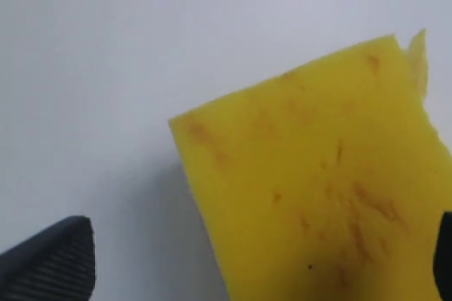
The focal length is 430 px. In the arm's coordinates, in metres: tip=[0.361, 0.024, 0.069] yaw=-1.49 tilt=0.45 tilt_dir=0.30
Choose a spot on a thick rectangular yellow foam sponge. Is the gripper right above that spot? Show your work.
Thick rectangular yellow foam sponge: pixel (333, 220)
Where the gripper would land: (275, 244)
Offset right in the picture ~ 0.021 m
Offset up in the picture ~ 0.008 m
Picture right, in the arm's axes = (cos(yaw), sin(yaw)) = (cos(-1.49), sin(-1.49)) = (0.081, -0.997)
Picture up, in the arm's axes = (-sin(yaw), cos(yaw)) = (0.997, 0.081)
Move = offset right * picture right + offset up * picture up = 0.021 * (0.081, -0.997) + 0.008 * (0.997, 0.081) = (0.010, -0.020) m
Goal = tip + move = (0.361, 0.024) + (0.010, -0.020) = (0.371, 0.004) m
Length of the move = sqrt(0.010**2 + (-0.020)**2) = 0.022 m
Lined up (within 0.02 m)? 0.022 >= 0.02, so no
